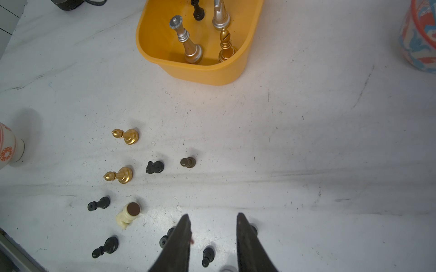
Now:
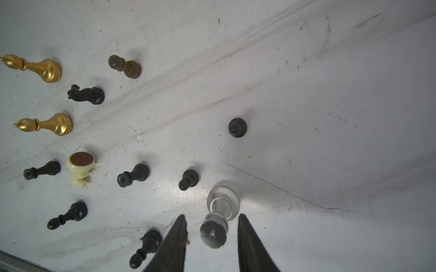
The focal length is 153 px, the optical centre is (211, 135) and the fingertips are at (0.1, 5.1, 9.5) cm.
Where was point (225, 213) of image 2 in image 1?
out of view
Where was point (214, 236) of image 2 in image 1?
out of view
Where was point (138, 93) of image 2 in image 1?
[188, 178]
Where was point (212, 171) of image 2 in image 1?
[224, 255]
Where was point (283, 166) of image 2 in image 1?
out of view
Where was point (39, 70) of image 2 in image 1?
[128, 137]
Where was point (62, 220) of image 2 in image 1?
[102, 251]
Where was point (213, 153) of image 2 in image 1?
[229, 242]
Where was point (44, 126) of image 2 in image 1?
[117, 177]
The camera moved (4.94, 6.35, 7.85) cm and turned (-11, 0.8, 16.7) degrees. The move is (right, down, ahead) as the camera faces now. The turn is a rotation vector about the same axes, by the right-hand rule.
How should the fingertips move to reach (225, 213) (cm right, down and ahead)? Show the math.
In image 1: out of view, so can't triangulate
Estimated depth ~ 12.0 cm
Right of the camera ~ 1.0 cm
Down from the camera ~ 5.7 cm
From the fingertips = (right, down, depth) - fingertips = (1.0, 5.7, 12.0) - (0.1, 5.1, 9.5) = (0.9, 0.6, 2.5) cm
Is that point where the fingertips would close? no
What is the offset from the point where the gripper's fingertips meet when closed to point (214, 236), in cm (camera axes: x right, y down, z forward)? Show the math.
In image 1: out of view, so can't triangulate
Estimated depth ~ 9.6 cm
Right of the camera ~ 0.2 cm
Down from the camera ~ 5.9 cm
From the fingertips = (right, down, depth) - fingertips = (0.2, 5.9, 9.6) - (0.1, 5.1, 9.5) = (0.1, 0.8, 0.1) cm
Is that point where the fingertips would close? yes
